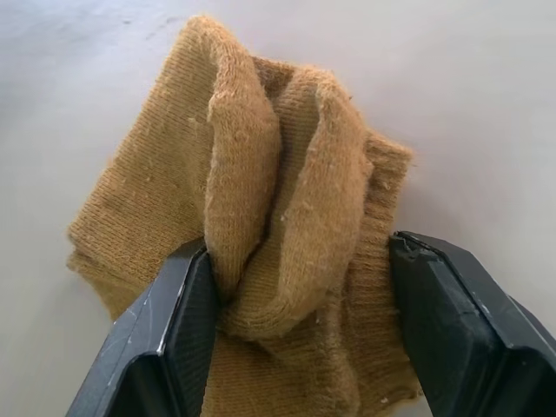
**I'd like the distance from the camera to the spot at x=503, y=227.**
Approximately 3.9 in

**Quick one: depth of the spot at x=91, y=281?**
Approximately 4.2 in

**Say the depth of the spot at x=252, y=277.**
Approximately 3.3 in

**Order the spot at x=507, y=299 and the spot at x=195, y=72 by distance to the camera: which is closest?**
The spot at x=507, y=299

**What's the depth to the spot at x=390, y=400?**
Approximately 3.2 in

**More than 1.9 in between the camera and the spot at x=318, y=375? True or false?**
True

